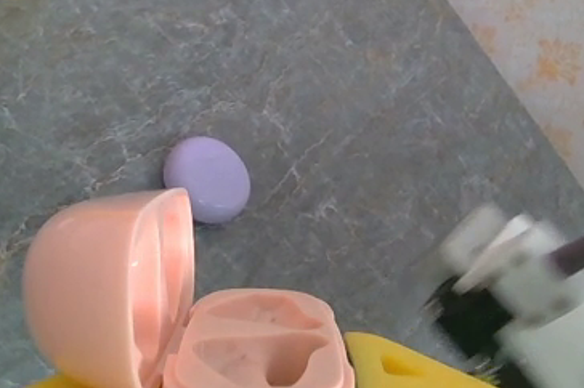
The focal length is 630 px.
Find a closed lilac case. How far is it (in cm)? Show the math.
Location: (207, 177)
Opposite edges: (176, 143), (240, 213)
Size in the image = √((240 − 176)² + (213 − 143)²) = 95 px
Physical size ≈ 5.0 cm
Distance from the camera = focal length × physical size ÷ size in the image = 630 × 5.0 ÷ 95 = 33.2 cm
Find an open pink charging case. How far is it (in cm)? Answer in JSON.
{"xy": [257, 387], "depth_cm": 6.3}
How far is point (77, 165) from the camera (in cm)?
31.5
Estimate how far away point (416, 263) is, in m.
0.418
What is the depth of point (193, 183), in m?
0.325
